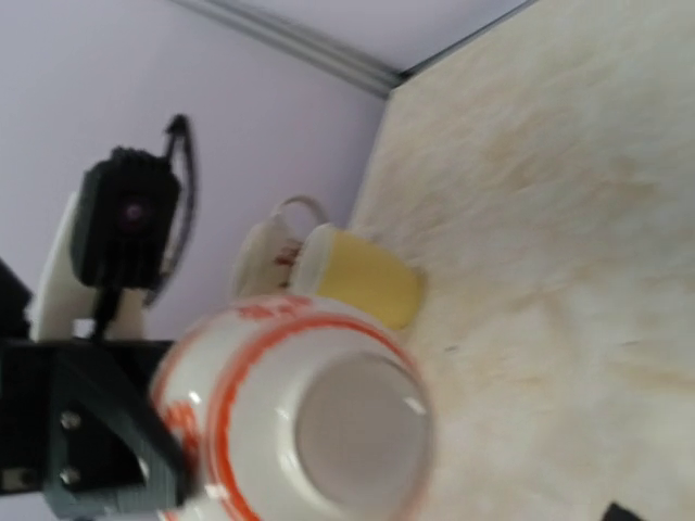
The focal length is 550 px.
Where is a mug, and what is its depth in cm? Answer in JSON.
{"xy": [339, 266], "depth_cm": 45.8}
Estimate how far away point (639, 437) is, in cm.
25.2
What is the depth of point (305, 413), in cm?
15.6
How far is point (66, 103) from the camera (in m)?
0.629
